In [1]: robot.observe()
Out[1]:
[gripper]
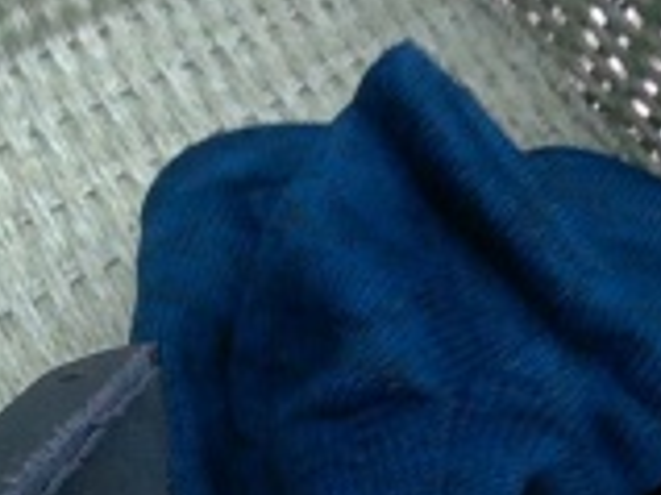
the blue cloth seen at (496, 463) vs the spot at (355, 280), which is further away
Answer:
Between the blue cloth seen at (496, 463) and the spot at (355, 280), the more distant from the lens is the spot at (355, 280).
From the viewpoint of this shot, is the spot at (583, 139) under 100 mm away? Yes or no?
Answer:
no
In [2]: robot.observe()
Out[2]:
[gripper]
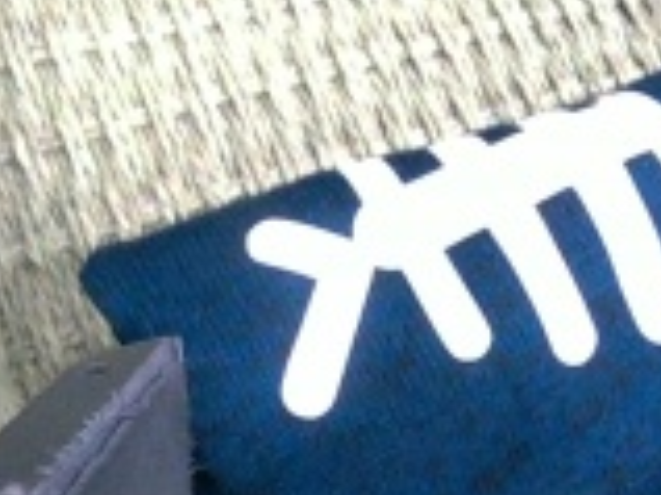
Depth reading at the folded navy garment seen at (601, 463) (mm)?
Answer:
Seen from the camera, the folded navy garment seen at (601, 463) lies at a depth of 160 mm.
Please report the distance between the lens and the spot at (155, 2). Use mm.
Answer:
From the viewpoint of this photo, the spot at (155, 2) is 257 mm away.
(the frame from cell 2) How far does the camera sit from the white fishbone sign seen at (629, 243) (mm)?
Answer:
Measured from the camera, the white fishbone sign seen at (629, 243) is 176 mm away.
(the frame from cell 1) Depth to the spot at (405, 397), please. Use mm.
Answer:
The distance between the camera and the spot at (405, 397) comes out to 131 mm.
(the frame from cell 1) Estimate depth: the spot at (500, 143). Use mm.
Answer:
The z-distance from the camera to the spot at (500, 143) is 163 mm.
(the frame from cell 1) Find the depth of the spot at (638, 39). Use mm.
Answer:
The camera is separated from the spot at (638, 39) by 230 mm.
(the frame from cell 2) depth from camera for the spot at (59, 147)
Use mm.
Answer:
From the look of it, the spot at (59, 147) is 238 mm from the camera.
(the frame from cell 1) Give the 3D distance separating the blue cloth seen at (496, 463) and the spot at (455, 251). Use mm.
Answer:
The distance separating the blue cloth seen at (496, 463) and the spot at (455, 251) is roughly 47 mm.
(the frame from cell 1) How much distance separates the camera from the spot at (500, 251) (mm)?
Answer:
The spot at (500, 251) lies at roughly 154 mm from the camera.
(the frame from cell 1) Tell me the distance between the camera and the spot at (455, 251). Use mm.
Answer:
In camera coordinates, the spot at (455, 251) has a depth of 157 mm.
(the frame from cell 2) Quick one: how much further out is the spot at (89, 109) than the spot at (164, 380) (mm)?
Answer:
The difference in camera distance, the spot at (89, 109) minus the spot at (164, 380), is 150 mm.
